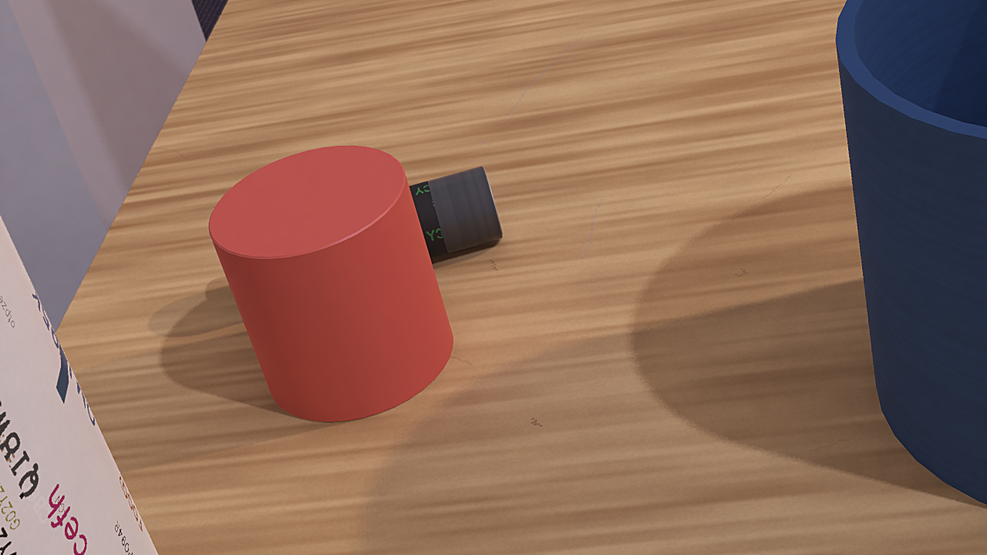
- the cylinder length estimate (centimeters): 6.0
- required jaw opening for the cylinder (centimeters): 4.2
